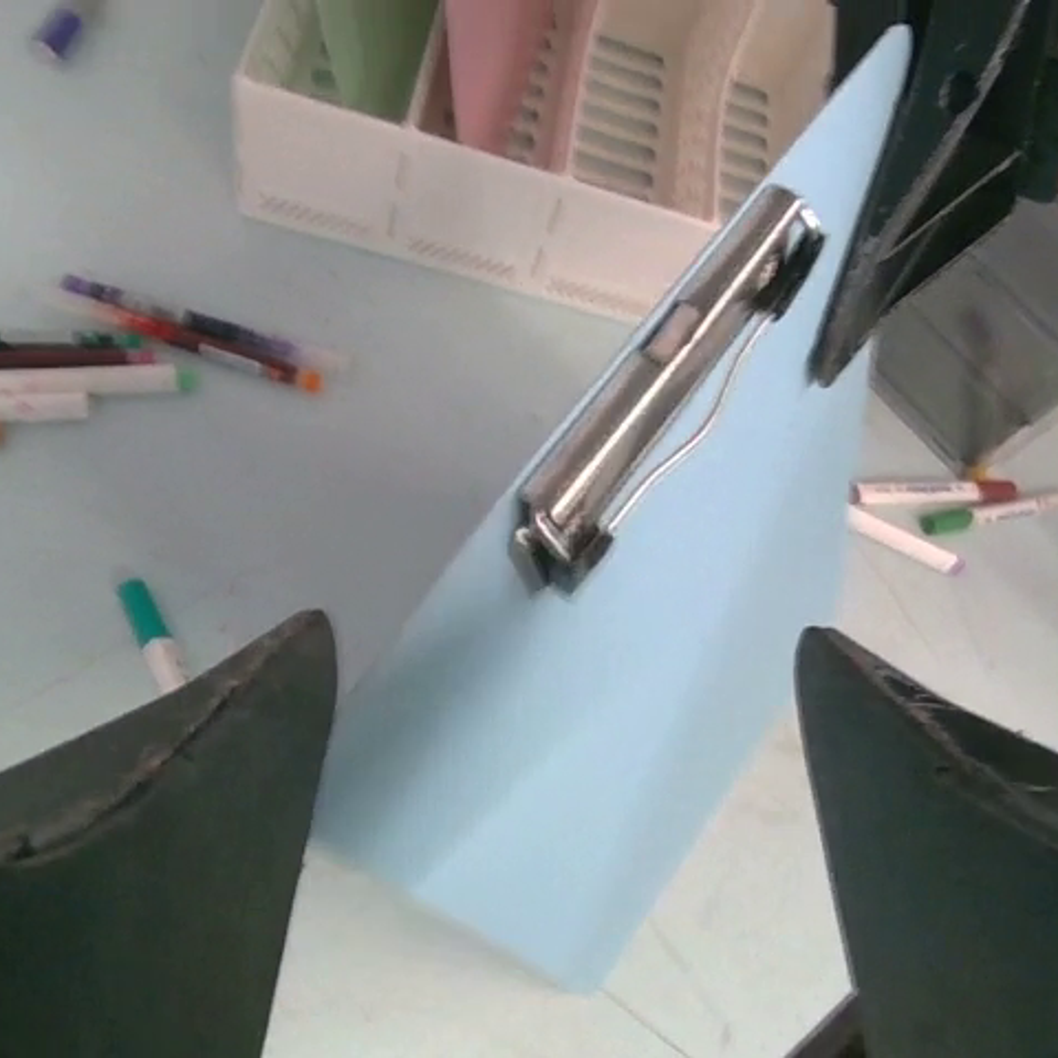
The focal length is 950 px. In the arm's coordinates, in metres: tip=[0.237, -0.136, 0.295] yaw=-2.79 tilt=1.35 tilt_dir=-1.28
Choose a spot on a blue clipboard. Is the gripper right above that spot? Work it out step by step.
Blue clipboard: at (565, 706)
Spot straight below the gripper: (493, 743)
Offset right in the picture ≈ 0.020 m
Offset up in the picture ≈ 0.015 m
Picture right, in the arm's axes = (cos(yaw), sin(yaw)) = (cos(-2.79), sin(-2.79)) = (-0.939, -0.344)
Picture up, in the arm's axes = (-sin(yaw), cos(yaw)) = (0.344, -0.939)
Move = offset right * picture right + offset up * picture up = 0.020 * (-0.939, -0.344) + 0.015 * (0.344, -0.939) = (-0.014, -0.021) m
New position = tip + move = (0.237, -0.136) + (-0.014, -0.021) = (0.223, -0.157) m
Distance to move = sqrt((-0.014)^2 + (-0.021)^2) = 0.025 m
Lined up (within 0.02 m)? 0.025 >= 0.02, so no
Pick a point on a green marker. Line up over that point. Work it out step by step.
Green marker: at (137, 600)
Spot straight below the gripper: (493, 743)
Offset right in the picture ≈ -0.121 m
Offset up in the picture ≈ 0.107 m
Picture right, in the arm's axes = (cos(yaw), sin(yaw)) = (cos(-2.79), sin(-2.79)) = (-0.939, -0.344)
Picture up, in the arm's axes = (-sin(yaw), cos(yaw)) = (0.344, -0.939)
Move = offset right * picture right + offset up * picture up = -0.121 * (-0.939, -0.344) + 0.107 * (0.344, -0.939) = (0.150, -0.059) m
New position = tip + move = (0.237, -0.136) + (0.150, -0.059) = (0.387, -0.195) m
Distance to move = sqrt(0.150^2 + (-0.059)^2) = 0.161 m
Lined up to begin with (within 0.02 m)? 0.161 >= 0.02, so no
